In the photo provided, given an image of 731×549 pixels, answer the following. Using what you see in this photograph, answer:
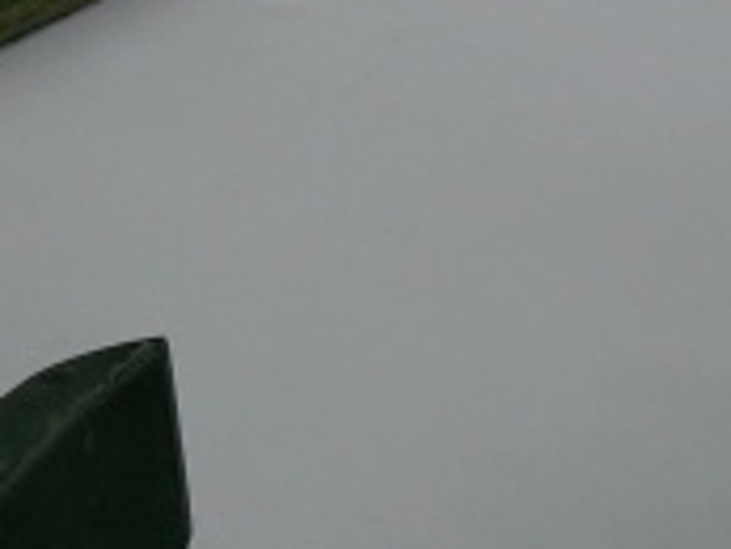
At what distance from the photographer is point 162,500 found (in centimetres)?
9.4

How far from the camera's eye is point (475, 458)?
0.781ft

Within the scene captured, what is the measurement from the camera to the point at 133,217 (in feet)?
1.193

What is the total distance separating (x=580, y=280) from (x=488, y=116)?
0.111 meters

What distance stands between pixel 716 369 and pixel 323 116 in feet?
0.696

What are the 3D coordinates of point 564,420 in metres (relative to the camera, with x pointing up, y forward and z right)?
(-0.039, 0.240, 0.053)

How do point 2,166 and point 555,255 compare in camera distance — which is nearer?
point 555,255

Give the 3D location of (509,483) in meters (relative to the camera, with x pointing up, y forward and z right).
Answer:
(-0.053, 0.230, 0.037)

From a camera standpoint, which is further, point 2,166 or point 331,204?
point 2,166

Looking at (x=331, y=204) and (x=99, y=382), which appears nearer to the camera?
(x=99, y=382)

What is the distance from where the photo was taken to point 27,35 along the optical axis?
1.704 ft

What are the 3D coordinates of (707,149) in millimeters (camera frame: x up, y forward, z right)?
(46, 318, 124)

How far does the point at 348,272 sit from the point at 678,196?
0.114 meters

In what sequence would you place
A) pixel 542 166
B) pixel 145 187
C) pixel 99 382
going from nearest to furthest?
pixel 99 382 < pixel 542 166 < pixel 145 187

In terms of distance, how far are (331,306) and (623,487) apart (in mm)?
116

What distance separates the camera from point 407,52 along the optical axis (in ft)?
1.398

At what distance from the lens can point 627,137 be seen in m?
0.336

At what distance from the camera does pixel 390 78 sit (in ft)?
1.346

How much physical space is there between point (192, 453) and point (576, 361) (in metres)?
0.110

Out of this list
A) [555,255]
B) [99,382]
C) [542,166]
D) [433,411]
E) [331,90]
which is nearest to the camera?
[99,382]

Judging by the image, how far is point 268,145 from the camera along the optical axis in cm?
38.6

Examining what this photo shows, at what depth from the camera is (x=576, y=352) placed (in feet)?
0.846

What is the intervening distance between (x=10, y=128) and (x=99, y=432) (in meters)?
0.386
